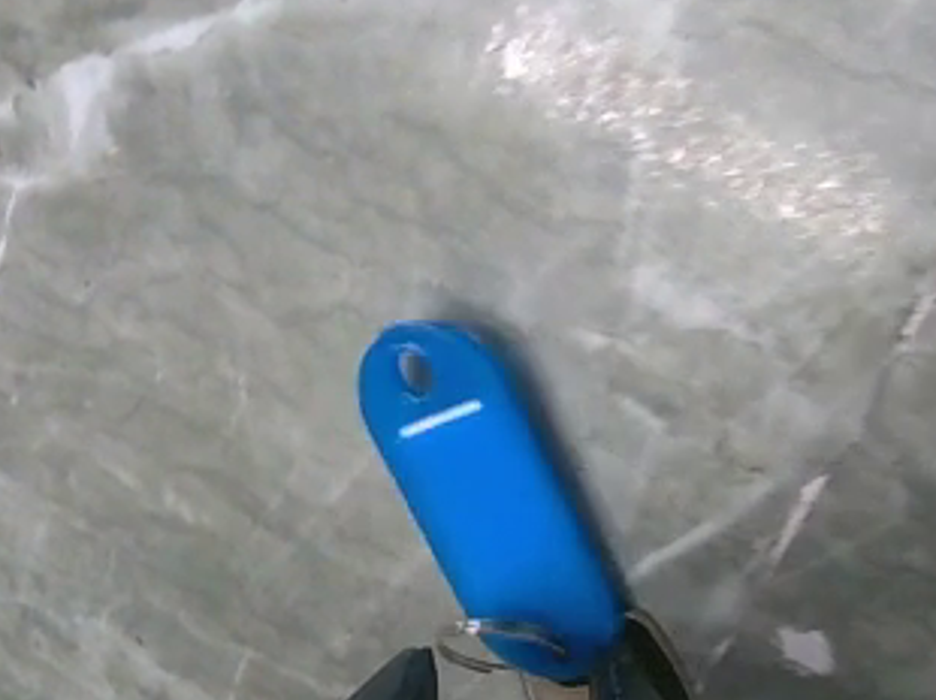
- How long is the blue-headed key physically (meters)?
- 0.048 meters
